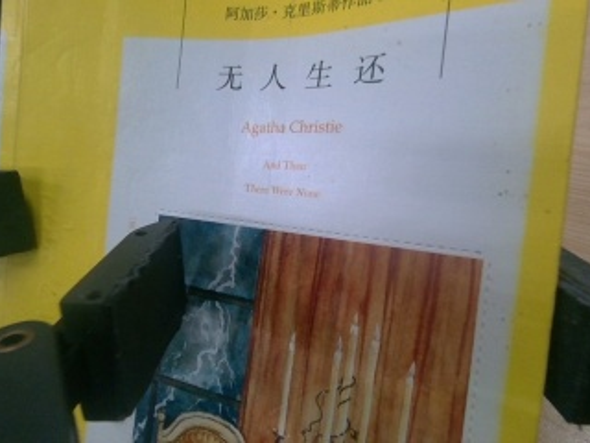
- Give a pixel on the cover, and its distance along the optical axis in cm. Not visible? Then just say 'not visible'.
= (319, 139), 8.6cm
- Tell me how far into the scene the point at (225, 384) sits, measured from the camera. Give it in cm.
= 8.4
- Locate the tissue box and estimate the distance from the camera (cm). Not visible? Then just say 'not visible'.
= not visible
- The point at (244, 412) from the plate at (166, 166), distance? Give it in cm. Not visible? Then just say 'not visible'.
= not visible
